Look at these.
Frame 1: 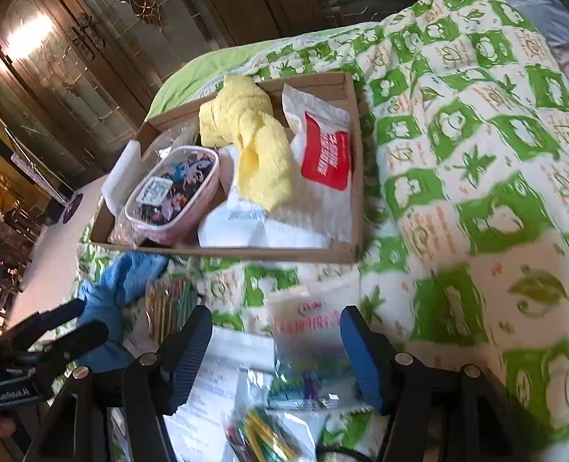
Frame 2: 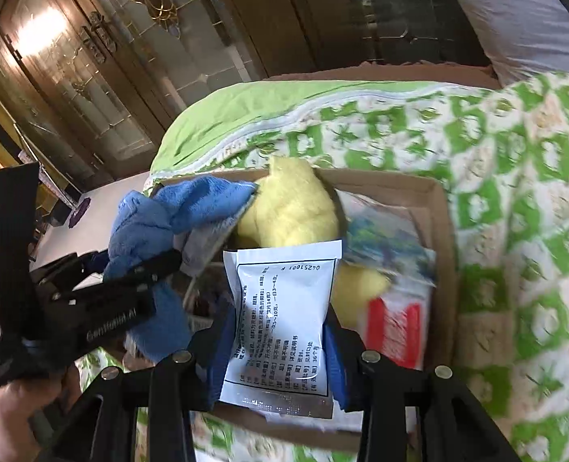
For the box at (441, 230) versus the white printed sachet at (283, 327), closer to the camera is the white printed sachet.
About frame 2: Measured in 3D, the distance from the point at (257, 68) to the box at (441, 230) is ninety-four centimetres.
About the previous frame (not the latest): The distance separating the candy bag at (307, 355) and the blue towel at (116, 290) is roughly twenty-one centimetres.
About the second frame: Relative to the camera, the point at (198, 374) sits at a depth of seven centimetres.
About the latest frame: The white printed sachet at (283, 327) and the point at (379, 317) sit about seven centimetres from each other.
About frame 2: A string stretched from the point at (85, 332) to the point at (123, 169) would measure one hundred eighty-four centimetres.
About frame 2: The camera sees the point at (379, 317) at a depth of fourteen centimetres.
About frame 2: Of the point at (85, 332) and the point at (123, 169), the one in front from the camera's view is the point at (85, 332).
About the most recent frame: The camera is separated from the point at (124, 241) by sixteen centimetres.
